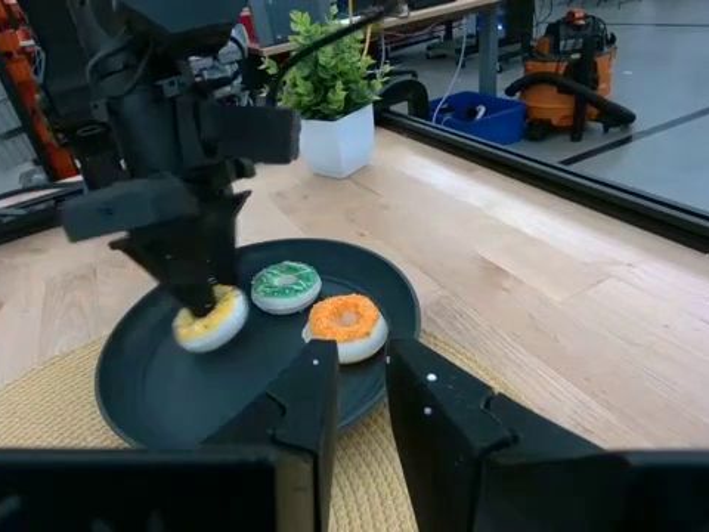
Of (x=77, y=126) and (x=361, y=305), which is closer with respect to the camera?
(x=361, y=305)

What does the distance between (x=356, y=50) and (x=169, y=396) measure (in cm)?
36.9

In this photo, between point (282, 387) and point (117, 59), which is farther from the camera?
point (117, 59)

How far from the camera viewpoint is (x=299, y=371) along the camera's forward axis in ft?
0.268

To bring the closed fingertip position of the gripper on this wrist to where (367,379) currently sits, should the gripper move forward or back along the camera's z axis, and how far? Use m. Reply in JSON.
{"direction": "forward", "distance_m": 0.155}

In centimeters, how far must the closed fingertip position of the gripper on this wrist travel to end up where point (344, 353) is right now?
16.1

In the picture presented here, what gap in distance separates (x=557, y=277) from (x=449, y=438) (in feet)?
0.968

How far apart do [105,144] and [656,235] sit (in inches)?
21.25

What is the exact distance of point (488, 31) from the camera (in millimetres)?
2859

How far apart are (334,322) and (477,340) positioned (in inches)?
3.43

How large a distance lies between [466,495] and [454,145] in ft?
1.718

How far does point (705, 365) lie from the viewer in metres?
0.260

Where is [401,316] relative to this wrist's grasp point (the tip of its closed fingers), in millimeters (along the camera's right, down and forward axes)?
(26, 11, 179)

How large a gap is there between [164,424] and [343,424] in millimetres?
102

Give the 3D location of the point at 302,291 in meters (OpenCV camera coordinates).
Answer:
(-0.035, 0.017, 0.316)

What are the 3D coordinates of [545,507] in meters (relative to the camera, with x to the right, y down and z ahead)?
(0.019, 0.024, 0.048)

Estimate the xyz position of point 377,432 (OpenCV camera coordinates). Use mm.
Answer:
(11, 83, 240)

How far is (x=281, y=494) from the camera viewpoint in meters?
0.035

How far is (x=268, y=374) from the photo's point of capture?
276 mm

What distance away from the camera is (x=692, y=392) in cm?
24.7

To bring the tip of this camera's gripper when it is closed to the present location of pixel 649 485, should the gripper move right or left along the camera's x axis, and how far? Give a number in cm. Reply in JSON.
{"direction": "right", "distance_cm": 2.1}

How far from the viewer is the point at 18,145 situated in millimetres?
2194

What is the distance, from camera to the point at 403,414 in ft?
0.298

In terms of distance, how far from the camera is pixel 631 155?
2.337 m

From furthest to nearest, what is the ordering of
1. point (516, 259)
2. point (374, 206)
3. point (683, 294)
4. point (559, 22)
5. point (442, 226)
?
point (559, 22) > point (374, 206) > point (442, 226) > point (516, 259) > point (683, 294)

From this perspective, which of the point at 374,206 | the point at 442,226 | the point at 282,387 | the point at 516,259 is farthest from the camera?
the point at 374,206

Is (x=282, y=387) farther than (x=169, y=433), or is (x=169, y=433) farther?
(x=169, y=433)
